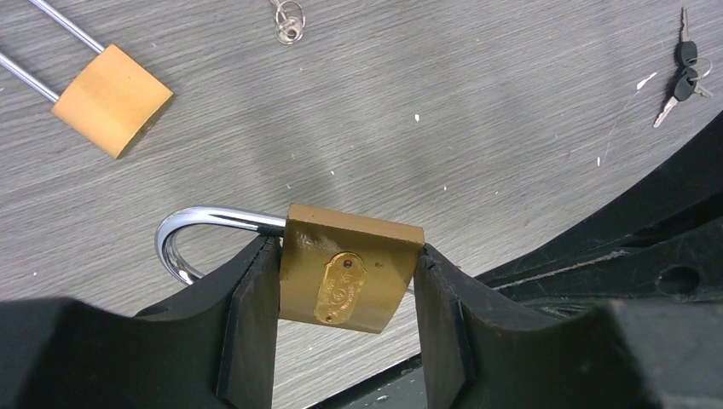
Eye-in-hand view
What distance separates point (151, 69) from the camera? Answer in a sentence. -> I'd say 24.2cm.
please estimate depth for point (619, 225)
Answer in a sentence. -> Its depth is about 12.0cm.
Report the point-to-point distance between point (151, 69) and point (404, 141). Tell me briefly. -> Looks like 18.5cm.
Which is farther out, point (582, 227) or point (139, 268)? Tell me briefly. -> Point (139, 268).
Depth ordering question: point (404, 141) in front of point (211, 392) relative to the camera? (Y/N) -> N
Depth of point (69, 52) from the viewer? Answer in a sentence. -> The camera is 23.0cm from point (69, 52).
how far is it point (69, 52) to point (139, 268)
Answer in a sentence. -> I get 14.6cm.
